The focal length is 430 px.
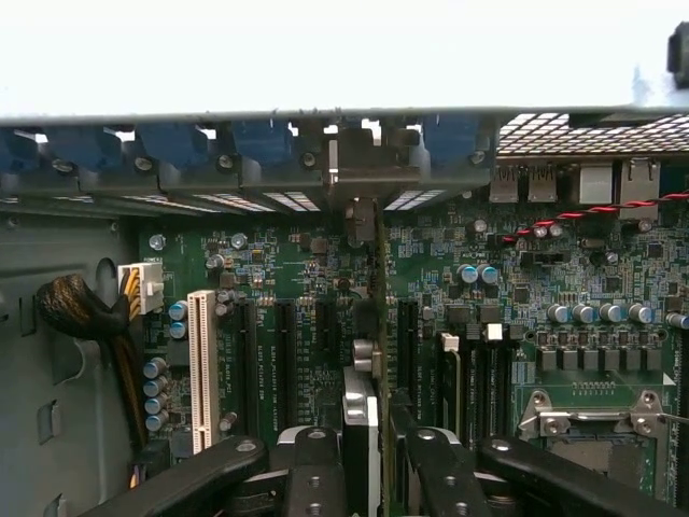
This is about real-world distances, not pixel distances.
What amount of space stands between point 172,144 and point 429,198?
0.09 metres

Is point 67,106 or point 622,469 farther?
point 622,469

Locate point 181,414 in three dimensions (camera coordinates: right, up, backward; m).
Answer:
(-0.084, -0.078, -0.218)

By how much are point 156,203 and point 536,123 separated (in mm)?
123

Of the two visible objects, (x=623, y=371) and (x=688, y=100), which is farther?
(x=623, y=371)

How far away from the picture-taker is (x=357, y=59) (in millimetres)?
61

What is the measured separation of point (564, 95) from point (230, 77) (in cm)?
4.9

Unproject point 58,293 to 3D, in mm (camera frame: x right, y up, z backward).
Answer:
(-101, -10, -149)

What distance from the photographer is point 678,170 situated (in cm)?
19.9

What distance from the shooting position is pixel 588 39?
0.06 meters

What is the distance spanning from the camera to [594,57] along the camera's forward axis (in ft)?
0.20

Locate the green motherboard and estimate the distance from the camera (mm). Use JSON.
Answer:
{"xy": [280, 269], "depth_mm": 214}

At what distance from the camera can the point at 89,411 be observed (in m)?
0.18

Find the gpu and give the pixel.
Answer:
[371,324]

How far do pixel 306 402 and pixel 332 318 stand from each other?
0.05 meters

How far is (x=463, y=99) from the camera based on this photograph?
0.06 metres

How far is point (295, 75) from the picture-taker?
0.06 meters

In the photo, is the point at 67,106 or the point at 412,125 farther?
the point at 412,125

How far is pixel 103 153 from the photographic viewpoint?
0.10 m
